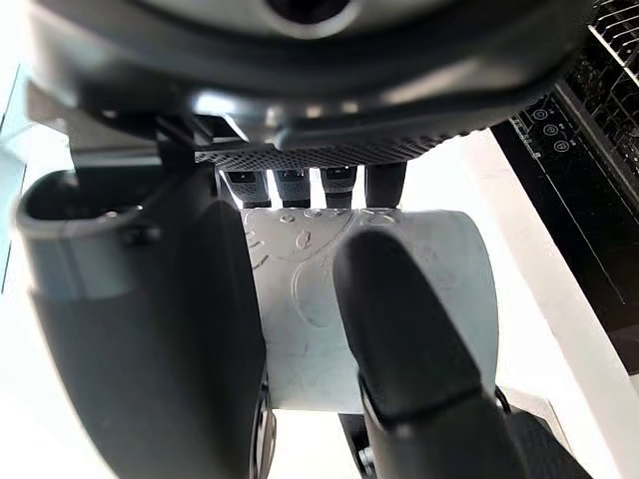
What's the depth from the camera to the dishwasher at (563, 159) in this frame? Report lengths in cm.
The depth is 33.6 centimeters.
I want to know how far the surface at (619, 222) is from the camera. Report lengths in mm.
I'd estimate 300 millimeters.
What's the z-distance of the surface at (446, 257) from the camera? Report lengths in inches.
I'd estimate 3.3 inches.
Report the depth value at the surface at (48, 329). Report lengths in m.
About 0.043 meters.
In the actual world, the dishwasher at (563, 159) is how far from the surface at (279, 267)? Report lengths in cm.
Around 39.2 centimeters.
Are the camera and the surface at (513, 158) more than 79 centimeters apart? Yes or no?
No.
